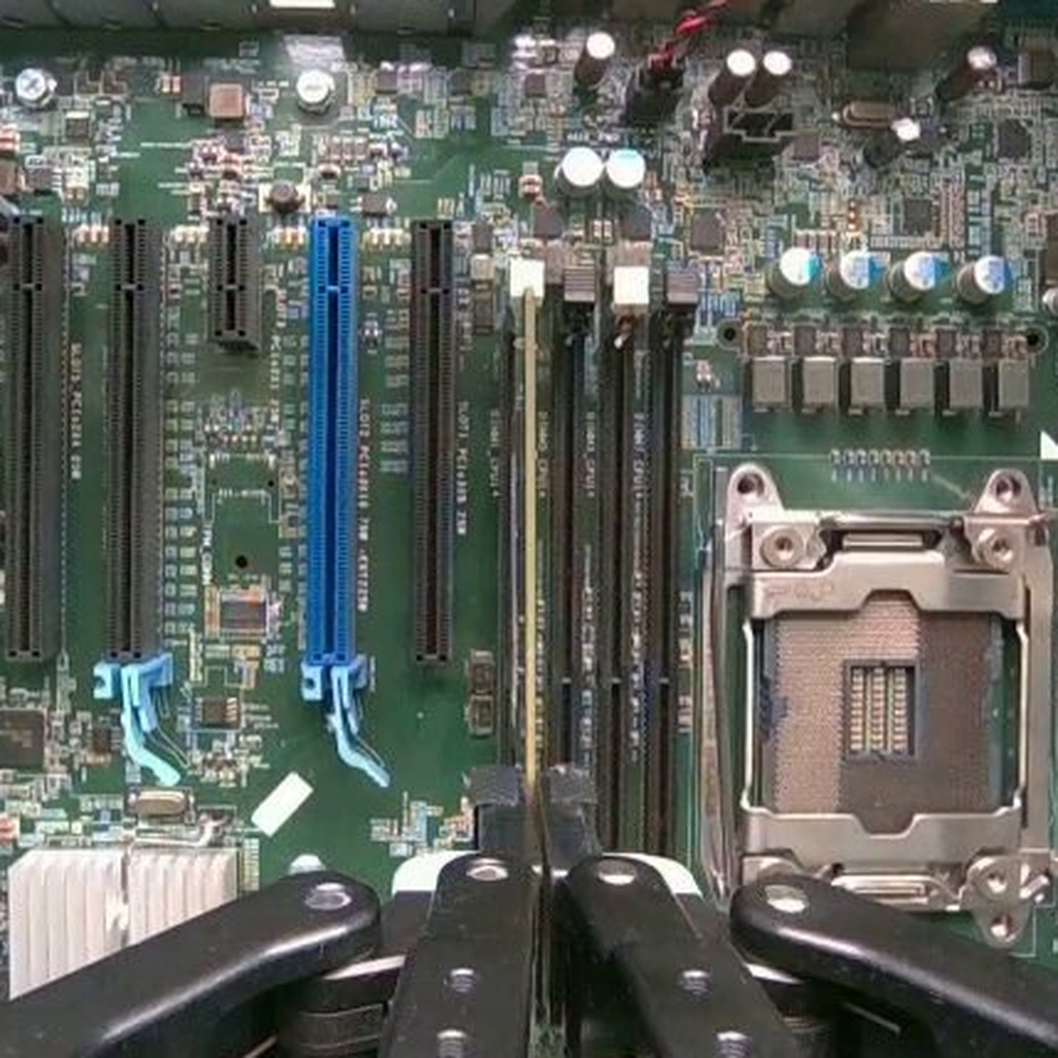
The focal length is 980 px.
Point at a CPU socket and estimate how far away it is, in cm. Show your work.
Position in the image: (879, 637)
Edges: (720, 709), (1051, 700)
Apparent size = √((1051 - 720)² + (709 - 700)²) = 331 px
True size ≈ 7.2 cm
Depth = focal length · true size / apparent size = 980 · 7.2 / 331 = 21.3 cm
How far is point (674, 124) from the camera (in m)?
0.21
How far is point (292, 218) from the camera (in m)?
0.21
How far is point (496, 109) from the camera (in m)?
0.21
